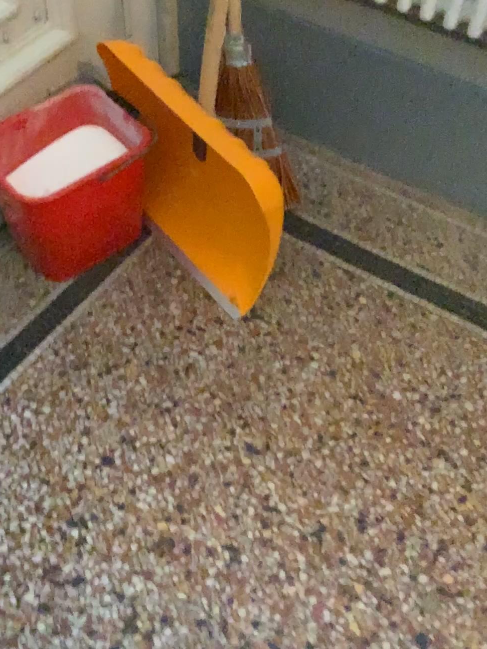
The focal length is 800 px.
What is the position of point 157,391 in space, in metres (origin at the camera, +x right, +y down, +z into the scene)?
(-0.16, 0.12, 1.47)

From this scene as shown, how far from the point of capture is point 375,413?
145 cm

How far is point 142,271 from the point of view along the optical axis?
164 centimetres

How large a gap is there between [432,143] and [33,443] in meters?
1.01

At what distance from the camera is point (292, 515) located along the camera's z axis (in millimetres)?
1333

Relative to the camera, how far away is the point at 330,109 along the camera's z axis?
5.84 ft

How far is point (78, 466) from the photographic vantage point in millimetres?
1373

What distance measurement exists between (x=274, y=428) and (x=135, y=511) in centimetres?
28

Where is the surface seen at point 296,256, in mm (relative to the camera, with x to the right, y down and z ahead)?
(112, -144, 1682)

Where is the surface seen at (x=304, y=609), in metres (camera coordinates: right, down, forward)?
(0.09, 0.44, 1.24)

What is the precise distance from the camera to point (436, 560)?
130cm

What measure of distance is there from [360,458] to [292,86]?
871 millimetres

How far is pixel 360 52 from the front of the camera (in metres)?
1.64

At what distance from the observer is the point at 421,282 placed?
1639 millimetres

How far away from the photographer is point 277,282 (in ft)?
5.38

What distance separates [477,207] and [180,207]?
638 millimetres

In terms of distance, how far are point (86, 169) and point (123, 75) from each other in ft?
0.70
